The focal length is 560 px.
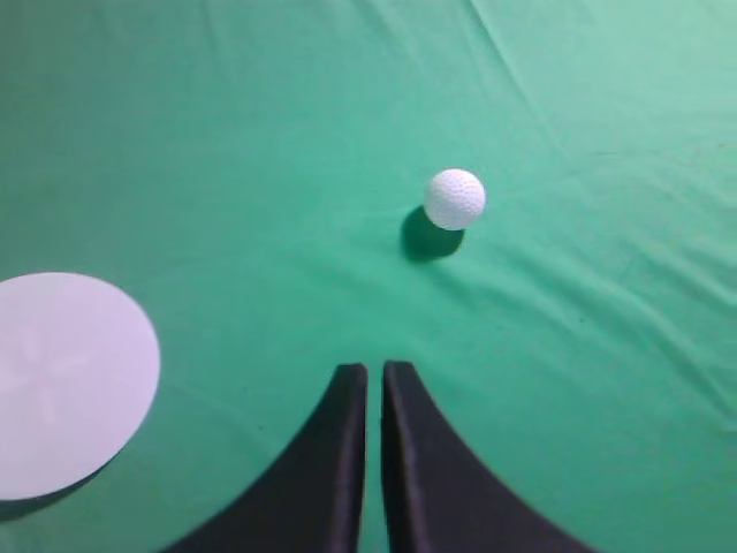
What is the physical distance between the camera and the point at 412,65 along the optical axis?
0.45m

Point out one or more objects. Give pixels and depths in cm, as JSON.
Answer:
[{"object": "plate", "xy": [63, 380], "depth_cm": 30.4}, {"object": "ball", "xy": [455, 198], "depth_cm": 34.8}]

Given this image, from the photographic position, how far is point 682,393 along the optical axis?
34.3 centimetres

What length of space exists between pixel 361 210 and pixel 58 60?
0.818 feet

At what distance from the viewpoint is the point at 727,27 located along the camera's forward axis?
19.98 inches

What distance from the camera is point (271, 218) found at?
1.221 ft

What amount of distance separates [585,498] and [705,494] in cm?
7.0

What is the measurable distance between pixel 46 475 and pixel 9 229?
0.15 meters

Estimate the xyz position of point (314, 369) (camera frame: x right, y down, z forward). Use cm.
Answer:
(-3.1, 6.5, 32.8)

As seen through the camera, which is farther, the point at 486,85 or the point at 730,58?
the point at 730,58

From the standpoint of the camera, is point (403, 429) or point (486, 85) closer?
point (403, 429)

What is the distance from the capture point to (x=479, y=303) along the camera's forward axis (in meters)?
0.36

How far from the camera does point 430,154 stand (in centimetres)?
40.9

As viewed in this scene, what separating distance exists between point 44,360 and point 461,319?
236 mm

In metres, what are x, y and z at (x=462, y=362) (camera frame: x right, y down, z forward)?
(0.056, 0.063, 0.338)

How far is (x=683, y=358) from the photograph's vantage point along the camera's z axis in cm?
35.4

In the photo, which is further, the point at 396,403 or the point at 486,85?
the point at 486,85

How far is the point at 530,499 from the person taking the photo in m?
0.31
